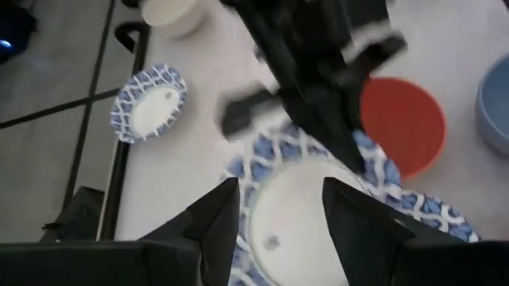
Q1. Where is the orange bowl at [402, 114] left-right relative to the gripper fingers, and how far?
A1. 198 millimeters to the right.

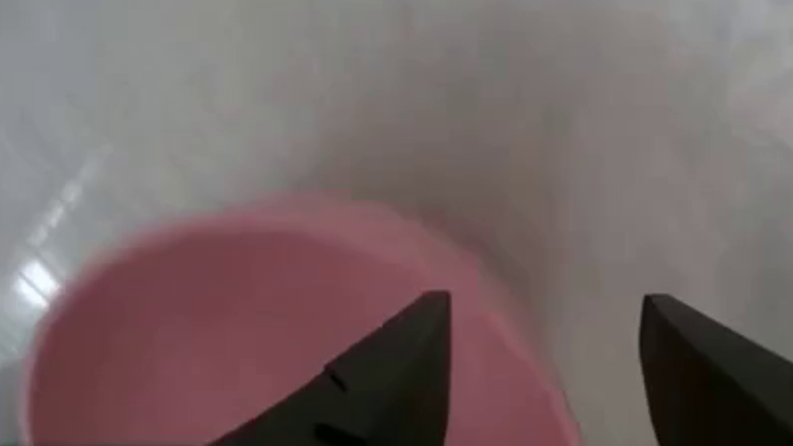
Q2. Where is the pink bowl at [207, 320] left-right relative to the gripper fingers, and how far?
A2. 100 millimeters to the left.

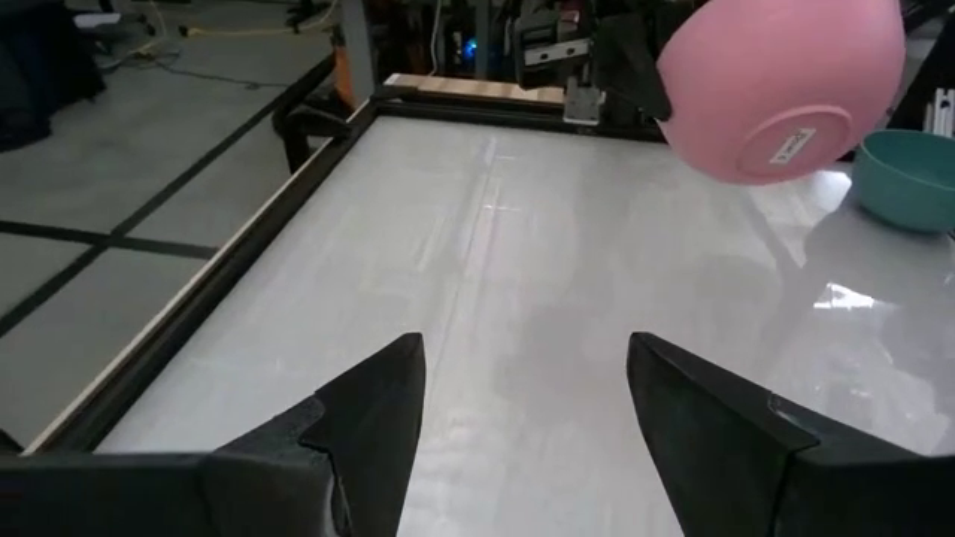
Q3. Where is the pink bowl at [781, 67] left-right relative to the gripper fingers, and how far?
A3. 155 millimeters to the right.

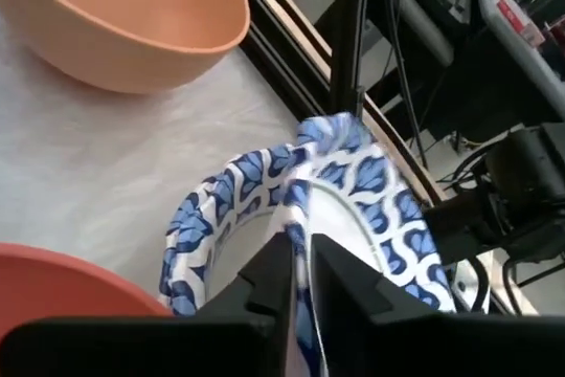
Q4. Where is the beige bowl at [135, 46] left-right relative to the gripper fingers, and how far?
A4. 71 millimeters to the left.

